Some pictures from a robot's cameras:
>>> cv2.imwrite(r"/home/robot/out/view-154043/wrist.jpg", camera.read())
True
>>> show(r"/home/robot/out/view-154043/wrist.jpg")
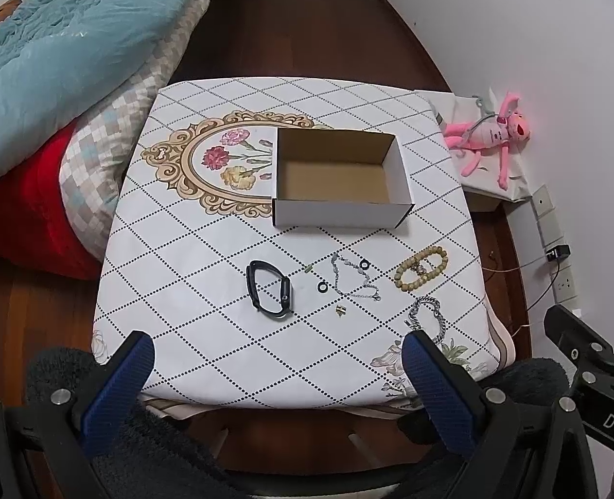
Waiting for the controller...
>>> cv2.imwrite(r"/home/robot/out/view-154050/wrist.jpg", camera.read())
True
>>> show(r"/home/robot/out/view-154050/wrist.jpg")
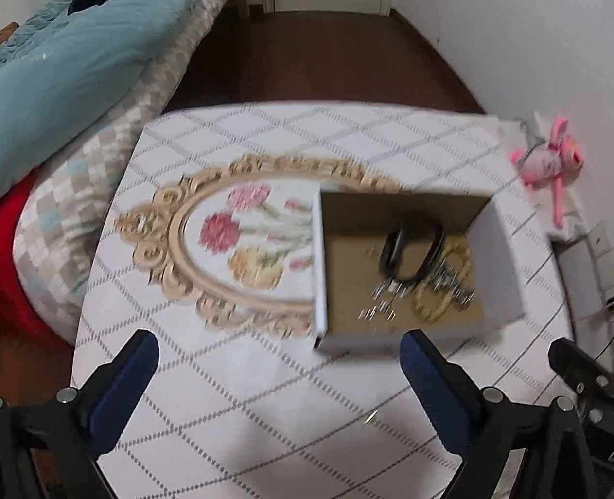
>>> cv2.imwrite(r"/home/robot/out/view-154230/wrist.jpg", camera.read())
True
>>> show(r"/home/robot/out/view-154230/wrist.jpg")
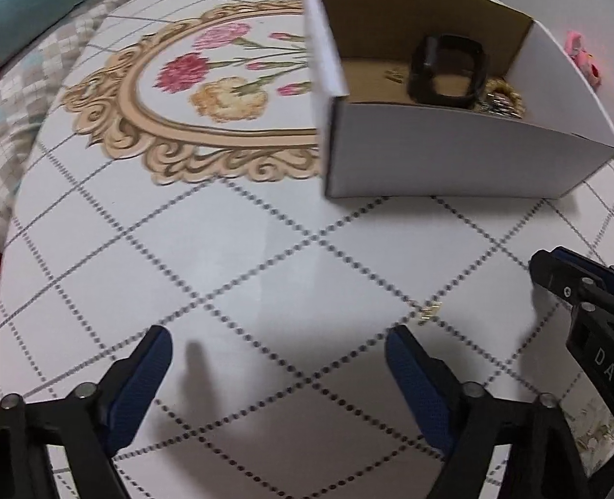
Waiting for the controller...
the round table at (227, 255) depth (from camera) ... 14.4cm
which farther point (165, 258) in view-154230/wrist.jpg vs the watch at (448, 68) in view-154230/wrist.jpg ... The watch at (448, 68) in view-154230/wrist.jpg
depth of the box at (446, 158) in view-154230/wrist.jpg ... 11.7cm
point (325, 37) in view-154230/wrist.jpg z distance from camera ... 9.3cm
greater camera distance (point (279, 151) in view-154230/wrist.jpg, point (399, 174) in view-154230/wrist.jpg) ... Point (279, 151) in view-154230/wrist.jpg
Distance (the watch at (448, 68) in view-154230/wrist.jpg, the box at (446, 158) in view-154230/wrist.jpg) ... 13.2cm
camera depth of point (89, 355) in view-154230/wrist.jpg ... 12.7cm
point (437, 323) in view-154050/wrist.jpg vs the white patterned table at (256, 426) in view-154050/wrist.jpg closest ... The white patterned table at (256, 426) in view-154050/wrist.jpg
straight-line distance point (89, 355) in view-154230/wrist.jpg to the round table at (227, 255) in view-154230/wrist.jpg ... 10.0cm
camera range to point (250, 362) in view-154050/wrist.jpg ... 24.3cm
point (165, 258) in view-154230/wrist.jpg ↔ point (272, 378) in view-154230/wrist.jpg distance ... 8.2cm
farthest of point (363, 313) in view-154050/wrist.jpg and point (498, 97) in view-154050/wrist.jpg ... Point (498, 97) in view-154050/wrist.jpg
